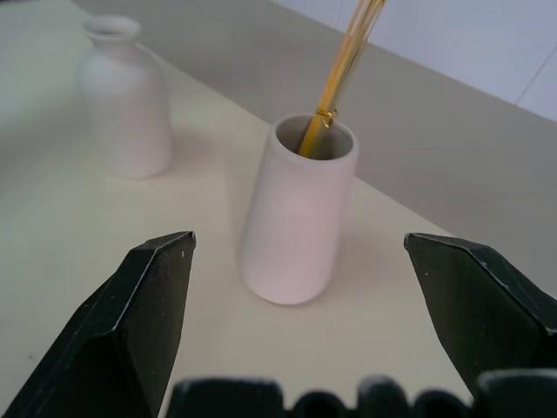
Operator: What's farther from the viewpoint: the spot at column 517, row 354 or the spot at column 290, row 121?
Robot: spot at column 290, row 121
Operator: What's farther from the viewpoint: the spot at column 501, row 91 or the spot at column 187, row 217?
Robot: spot at column 501, row 91
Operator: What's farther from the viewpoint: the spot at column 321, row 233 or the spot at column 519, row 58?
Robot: spot at column 519, row 58
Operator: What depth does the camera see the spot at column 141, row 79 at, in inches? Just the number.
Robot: 11.5
